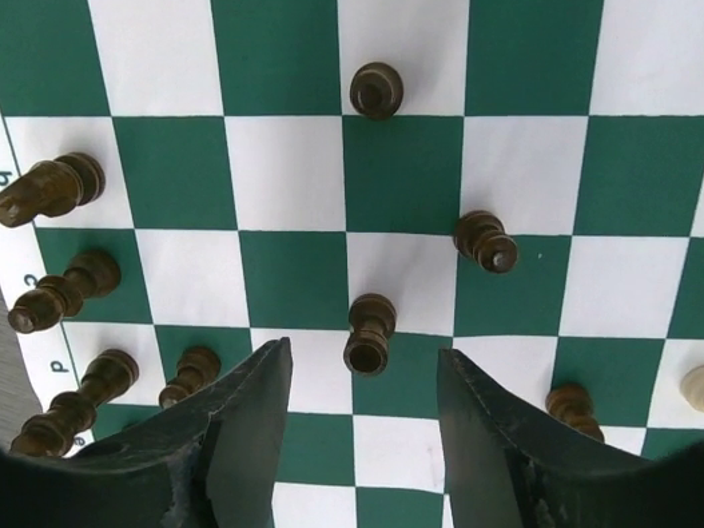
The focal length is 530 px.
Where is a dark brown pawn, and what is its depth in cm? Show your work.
Location: (50, 432)
Endpoints: (60, 394), (92, 425)
Span in pixels = √((92 − 60)² + (425 − 394)²) = 45 px
True span ≈ 1.4 cm
Distance from the camera = focal length × true span ÷ span in pixels = 530 × 1.4 ÷ 45 = 16.5 cm
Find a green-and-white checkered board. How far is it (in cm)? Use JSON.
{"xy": [592, 108], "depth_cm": 15.3}
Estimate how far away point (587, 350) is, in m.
0.184
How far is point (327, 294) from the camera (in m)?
0.184
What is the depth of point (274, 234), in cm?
17.6
